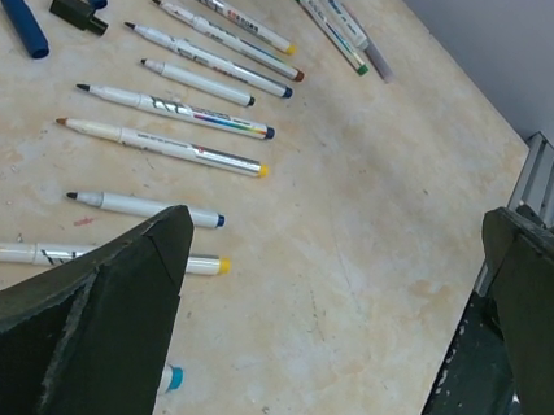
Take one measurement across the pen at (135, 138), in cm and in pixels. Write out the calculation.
Real size ≈ 13.2 cm
Endpoints: (58, 119), (267, 171)
Apparent size = sqrt((267 - 58)^2 + (171 - 119)^2) = 215 px
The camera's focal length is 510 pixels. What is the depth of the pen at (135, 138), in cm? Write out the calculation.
Depth = focal length * real size / apparent size = 510 * 13.2 / 215 = 31.3 cm
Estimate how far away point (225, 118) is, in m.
0.35
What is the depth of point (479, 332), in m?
0.41
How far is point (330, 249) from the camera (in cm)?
36.0
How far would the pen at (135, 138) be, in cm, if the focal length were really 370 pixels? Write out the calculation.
Depth = focal length * real size / apparent size = 370 * 13.2 / 215 = 22.7 cm
